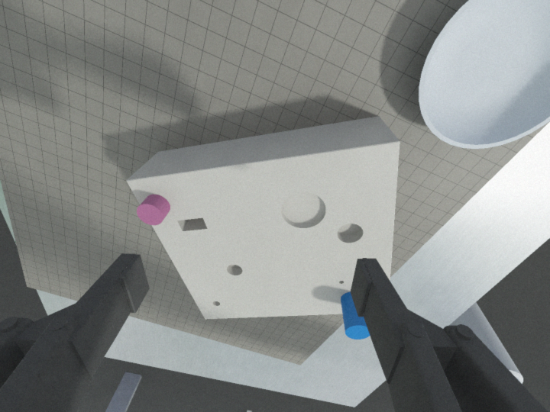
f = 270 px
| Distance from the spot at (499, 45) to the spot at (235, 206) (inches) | 8.2 |
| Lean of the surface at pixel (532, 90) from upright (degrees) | 50 |
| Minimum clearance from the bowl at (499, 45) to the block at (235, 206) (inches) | 0.9 |
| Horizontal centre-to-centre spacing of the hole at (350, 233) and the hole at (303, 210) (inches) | 1.7 |
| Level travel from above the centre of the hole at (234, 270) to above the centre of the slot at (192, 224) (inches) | 2.4 |
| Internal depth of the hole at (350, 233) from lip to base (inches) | 0.4 |
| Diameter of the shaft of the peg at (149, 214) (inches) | 0.8 |
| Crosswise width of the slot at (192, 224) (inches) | 0.5 |
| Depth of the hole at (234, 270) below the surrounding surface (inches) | 0.4 |
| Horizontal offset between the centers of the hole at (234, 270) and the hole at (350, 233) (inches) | 4.3 |
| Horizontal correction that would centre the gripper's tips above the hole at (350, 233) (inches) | 3.1 |
